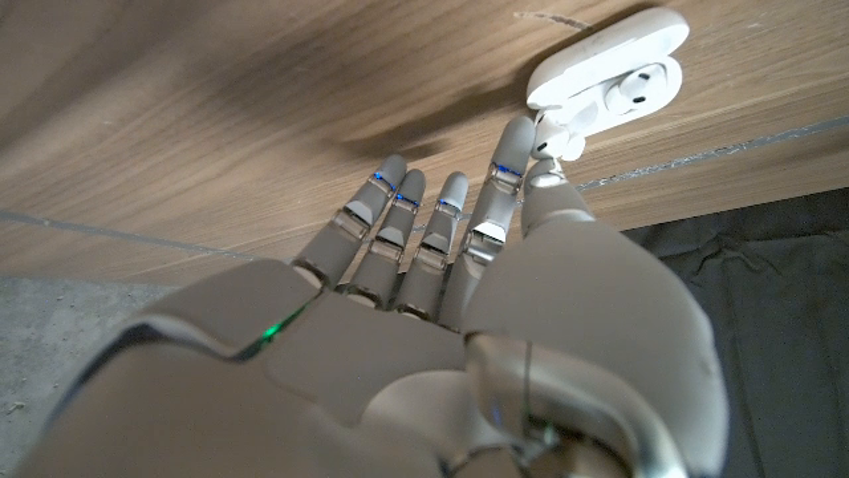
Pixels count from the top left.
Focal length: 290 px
Query: I need to know which of the grey cloth and the white earbud located at (634, 93) is farther from the camera.
Result: grey cloth
Query: How long is the white earbud located at (634, 93) in centimetres? Roughly is fine. Number only.
Result: 3
